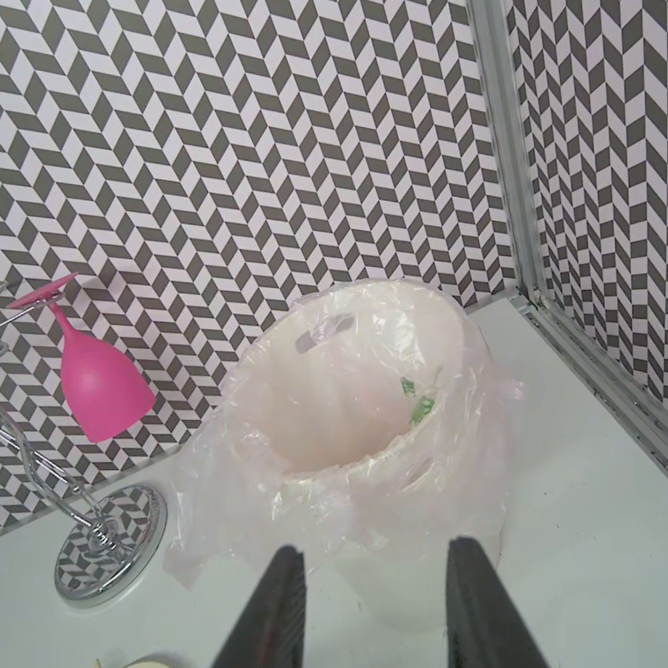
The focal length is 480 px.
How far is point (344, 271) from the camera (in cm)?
66.8
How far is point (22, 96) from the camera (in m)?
0.495
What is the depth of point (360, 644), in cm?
44.0
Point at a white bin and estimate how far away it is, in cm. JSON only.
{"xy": [263, 362], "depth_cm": 40.9}
